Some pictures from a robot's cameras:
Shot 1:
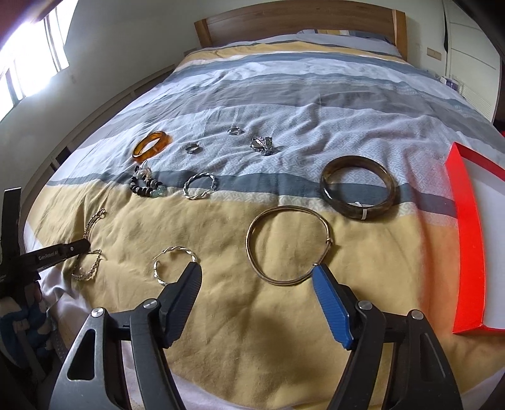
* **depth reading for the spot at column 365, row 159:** 7in
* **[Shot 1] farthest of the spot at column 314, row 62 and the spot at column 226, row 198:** The spot at column 314, row 62
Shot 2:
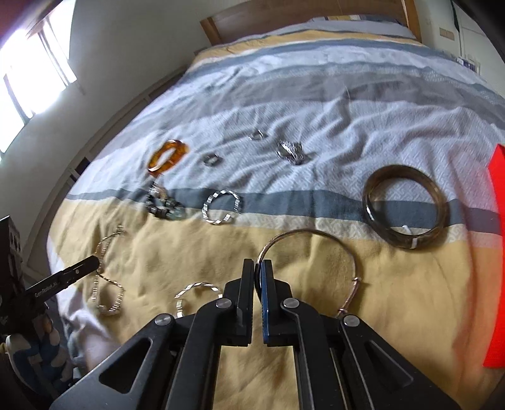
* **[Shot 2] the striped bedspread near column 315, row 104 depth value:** 10in
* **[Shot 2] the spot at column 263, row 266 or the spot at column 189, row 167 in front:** The spot at column 263, row 266
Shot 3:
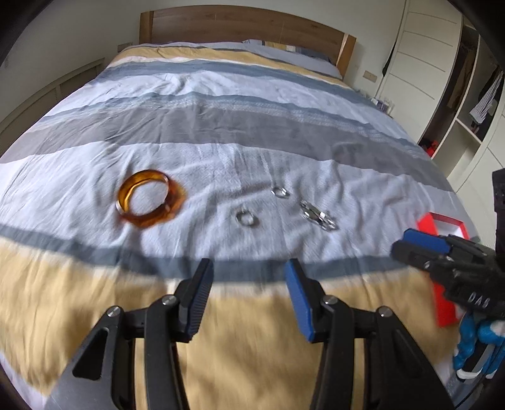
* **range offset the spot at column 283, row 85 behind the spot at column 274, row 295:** 18in
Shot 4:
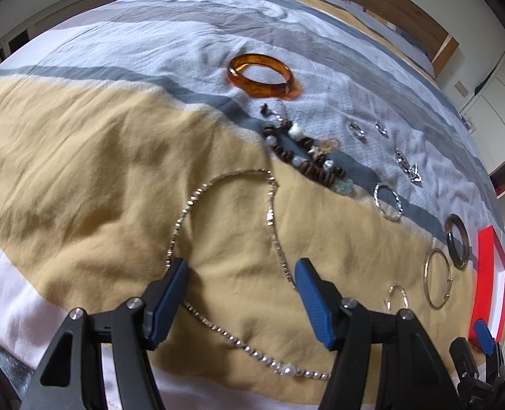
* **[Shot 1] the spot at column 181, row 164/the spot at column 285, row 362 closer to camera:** The spot at column 285, row 362
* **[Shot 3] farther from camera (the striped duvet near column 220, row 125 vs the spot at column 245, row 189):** The striped duvet near column 220, row 125
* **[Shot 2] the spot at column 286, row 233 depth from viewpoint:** 6in
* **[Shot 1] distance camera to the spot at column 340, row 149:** 8in
